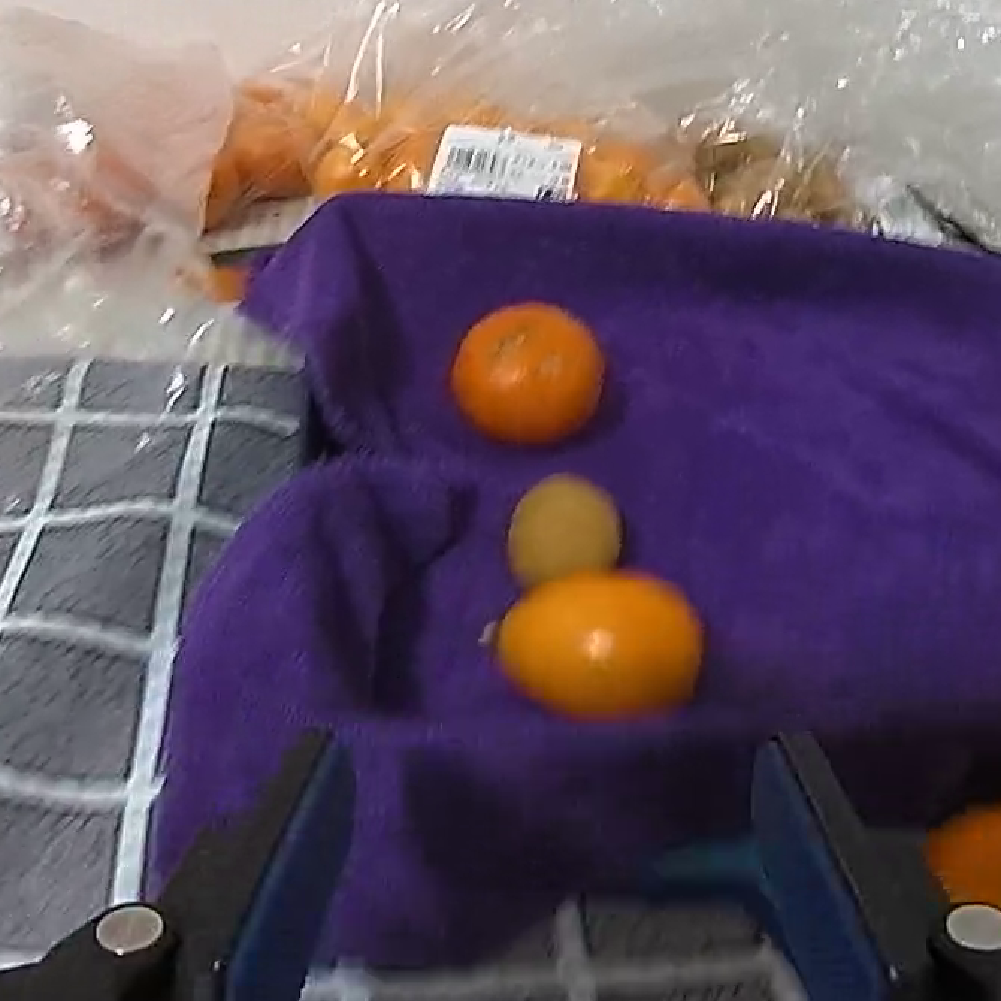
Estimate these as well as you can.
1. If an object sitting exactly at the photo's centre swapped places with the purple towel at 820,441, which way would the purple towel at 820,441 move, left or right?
Left
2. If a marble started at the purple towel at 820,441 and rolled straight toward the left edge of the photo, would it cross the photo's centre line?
Yes
